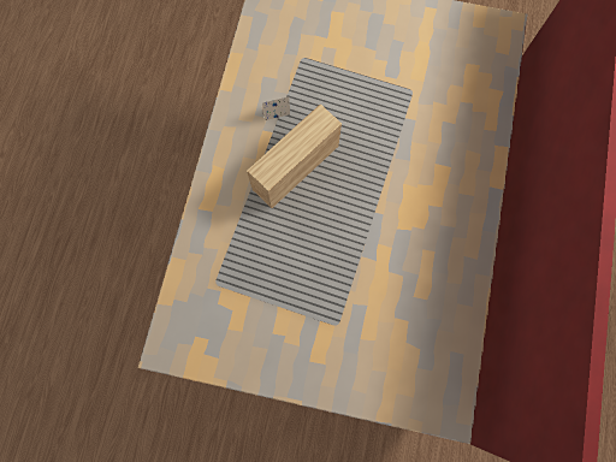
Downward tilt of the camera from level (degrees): 75
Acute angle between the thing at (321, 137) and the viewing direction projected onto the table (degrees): 44
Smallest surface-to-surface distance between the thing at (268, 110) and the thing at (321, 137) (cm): 7.1
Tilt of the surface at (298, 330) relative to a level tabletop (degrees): 0
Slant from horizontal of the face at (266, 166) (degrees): 0
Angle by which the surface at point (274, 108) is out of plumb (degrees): 0
